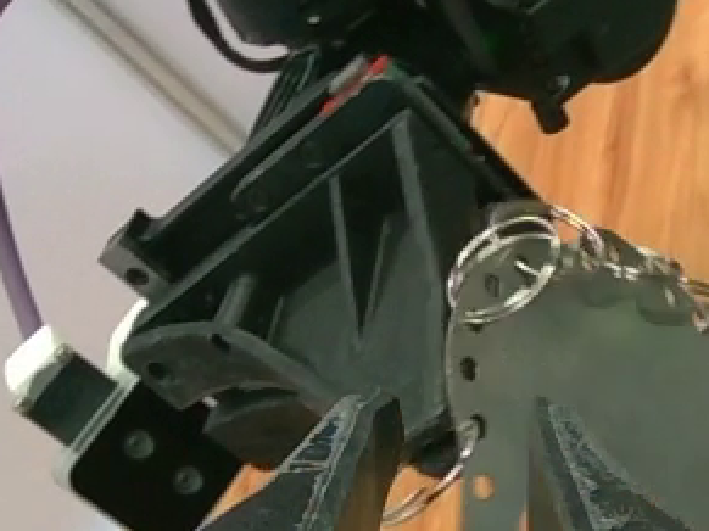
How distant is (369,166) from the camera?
22.9 cm

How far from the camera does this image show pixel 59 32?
1.036 metres

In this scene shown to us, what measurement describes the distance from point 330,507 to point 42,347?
0.766 feet

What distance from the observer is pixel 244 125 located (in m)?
1.139

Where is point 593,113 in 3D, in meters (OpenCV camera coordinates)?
(0.183, -0.115, 0.792)

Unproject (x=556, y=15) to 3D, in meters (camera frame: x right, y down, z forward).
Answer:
(0.060, -0.074, 0.310)

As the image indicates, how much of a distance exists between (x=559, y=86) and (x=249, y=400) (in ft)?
0.454

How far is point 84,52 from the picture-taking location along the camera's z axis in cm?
104.7

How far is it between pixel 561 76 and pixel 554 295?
16.9 cm

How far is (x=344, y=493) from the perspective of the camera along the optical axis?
107mm

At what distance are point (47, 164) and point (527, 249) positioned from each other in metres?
0.866

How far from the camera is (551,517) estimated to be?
107mm

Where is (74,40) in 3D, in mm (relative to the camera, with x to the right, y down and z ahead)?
(-264, -214, 1042)

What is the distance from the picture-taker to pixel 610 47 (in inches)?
12.58

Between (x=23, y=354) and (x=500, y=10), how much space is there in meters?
0.174

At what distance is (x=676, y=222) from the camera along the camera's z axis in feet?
2.124

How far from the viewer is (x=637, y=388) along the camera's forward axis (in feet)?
0.556
